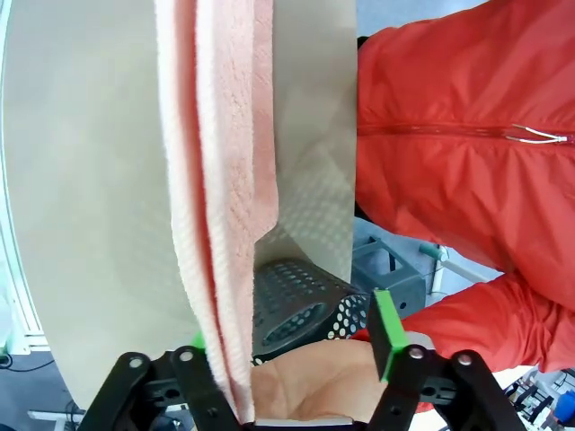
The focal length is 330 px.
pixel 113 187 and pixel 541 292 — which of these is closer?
pixel 541 292

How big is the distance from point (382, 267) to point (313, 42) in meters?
1.412

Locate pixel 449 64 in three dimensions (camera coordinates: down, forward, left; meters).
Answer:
(-0.200, 0.343, -0.204)

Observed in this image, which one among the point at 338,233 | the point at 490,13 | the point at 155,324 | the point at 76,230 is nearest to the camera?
the point at 490,13

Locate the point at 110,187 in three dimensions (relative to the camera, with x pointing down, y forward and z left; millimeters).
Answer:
(-53, 441, 269)

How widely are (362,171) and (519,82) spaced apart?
33.4cm

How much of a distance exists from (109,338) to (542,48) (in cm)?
75.5

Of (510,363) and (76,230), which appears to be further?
(76,230)

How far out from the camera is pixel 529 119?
26.1 cm

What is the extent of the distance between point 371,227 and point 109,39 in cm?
150.6

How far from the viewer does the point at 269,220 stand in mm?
521

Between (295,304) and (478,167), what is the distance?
272 millimetres

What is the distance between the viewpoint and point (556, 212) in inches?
10.05

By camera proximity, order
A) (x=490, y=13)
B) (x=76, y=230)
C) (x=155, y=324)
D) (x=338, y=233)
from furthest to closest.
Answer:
(x=338, y=233), (x=155, y=324), (x=76, y=230), (x=490, y=13)

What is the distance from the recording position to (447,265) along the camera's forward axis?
6.181 ft

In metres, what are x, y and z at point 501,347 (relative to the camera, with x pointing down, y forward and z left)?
(0.144, 0.299, -0.245)

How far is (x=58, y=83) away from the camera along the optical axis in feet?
1.219

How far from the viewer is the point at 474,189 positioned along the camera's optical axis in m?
0.344

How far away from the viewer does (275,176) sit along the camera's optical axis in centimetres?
50.5

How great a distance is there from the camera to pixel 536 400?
7.770ft

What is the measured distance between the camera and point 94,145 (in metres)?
0.418

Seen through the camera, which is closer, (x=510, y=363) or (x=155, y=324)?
(x=510, y=363)

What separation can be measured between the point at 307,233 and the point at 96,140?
382mm
